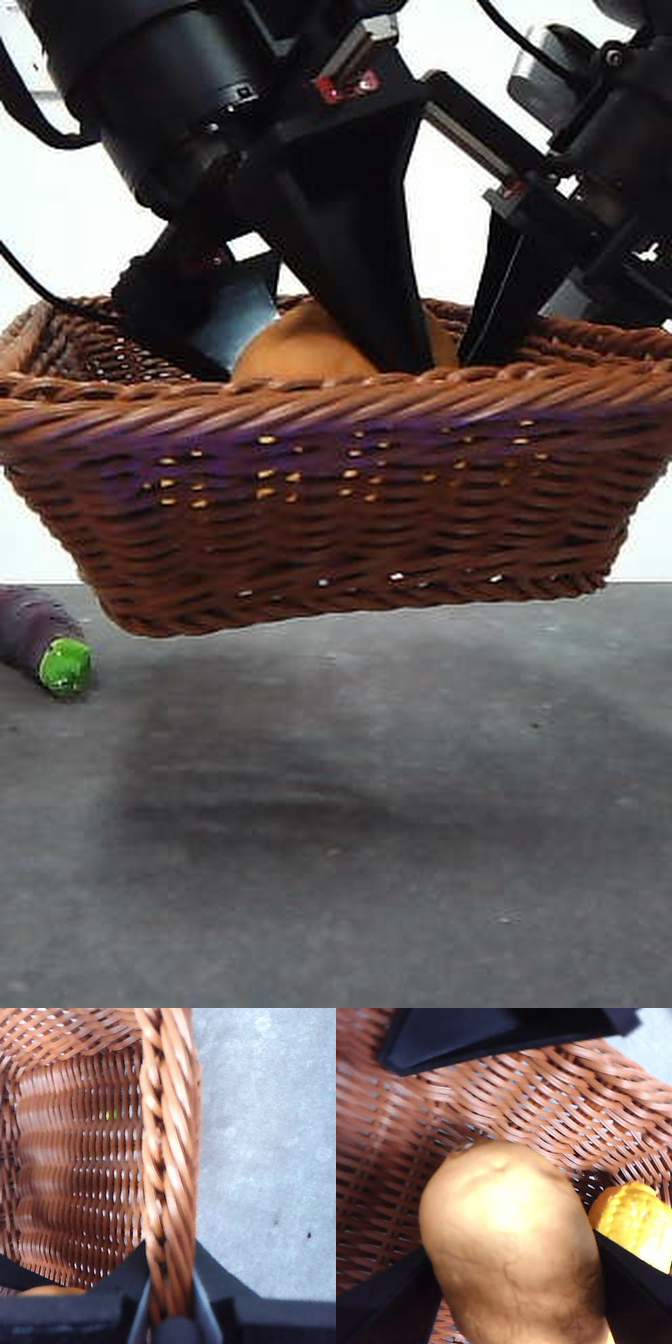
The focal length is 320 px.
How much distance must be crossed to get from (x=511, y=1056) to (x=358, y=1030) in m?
0.07

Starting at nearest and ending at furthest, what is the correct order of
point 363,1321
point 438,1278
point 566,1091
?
point 363,1321, point 438,1278, point 566,1091

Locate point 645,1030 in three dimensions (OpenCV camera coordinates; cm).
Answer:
(14.1, -14.5, 31.1)

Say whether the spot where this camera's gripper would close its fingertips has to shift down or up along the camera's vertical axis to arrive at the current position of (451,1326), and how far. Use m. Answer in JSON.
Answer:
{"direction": "down", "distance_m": 0.063}

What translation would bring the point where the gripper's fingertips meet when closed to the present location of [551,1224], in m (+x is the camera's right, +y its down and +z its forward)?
(0.007, -0.013, -0.040)

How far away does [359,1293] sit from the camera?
8.5 cm

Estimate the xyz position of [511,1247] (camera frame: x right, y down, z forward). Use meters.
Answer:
(0.002, 0.020, 0.089)

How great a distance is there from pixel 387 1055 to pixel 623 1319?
0.14 m

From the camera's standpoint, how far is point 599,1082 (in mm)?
185

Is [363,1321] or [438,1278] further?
[438,1278]

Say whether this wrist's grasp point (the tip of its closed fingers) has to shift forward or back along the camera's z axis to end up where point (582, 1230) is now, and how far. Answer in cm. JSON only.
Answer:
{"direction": "back", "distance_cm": 3.2}

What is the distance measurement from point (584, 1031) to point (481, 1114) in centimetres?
9.2

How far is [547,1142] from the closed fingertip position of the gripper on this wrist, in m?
0.09

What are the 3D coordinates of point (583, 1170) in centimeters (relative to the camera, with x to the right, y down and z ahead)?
(5.4, -0.4, 21.5)

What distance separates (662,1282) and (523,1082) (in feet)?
0.43

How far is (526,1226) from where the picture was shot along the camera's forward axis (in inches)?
3.55

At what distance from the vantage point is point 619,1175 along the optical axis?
0.22 m

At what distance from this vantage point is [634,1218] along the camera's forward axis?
0.18m

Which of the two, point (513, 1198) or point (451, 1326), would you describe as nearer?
point (513, 1198)

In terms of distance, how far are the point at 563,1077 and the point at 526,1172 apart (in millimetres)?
105

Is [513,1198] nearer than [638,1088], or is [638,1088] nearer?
[513,1198]

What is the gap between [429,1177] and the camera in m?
0.18

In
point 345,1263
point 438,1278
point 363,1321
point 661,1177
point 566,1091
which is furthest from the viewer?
point 661,1177

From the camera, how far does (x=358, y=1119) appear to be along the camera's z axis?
0.555 ft

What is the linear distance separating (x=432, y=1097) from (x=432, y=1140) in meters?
0.02

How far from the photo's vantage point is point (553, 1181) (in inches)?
3.96

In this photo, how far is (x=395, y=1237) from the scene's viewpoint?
6.65 inches
